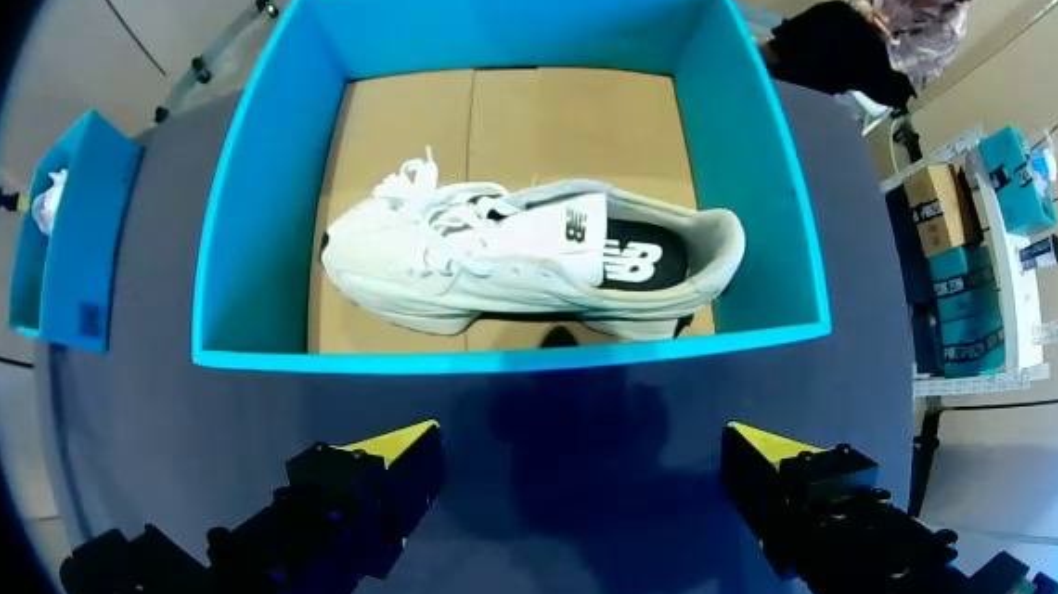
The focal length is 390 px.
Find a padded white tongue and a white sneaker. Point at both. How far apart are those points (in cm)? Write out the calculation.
Padded white tongue: pixel (565, 231), depth ≈ 20.9 cm
White sneaker: pixel (433, 257), depth ≈ 21.2 cm
Gap in the image plane ≈ 7.7 cm
Depth gap = 21.2 − 20.9 = 0.3 cm
Distance = √(gap in the image plane² + depth gap²) = √(7.7² + 0.3²) = 7.7 cm
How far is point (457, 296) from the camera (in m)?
0.226
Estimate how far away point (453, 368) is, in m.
0.162
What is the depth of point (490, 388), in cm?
29.3
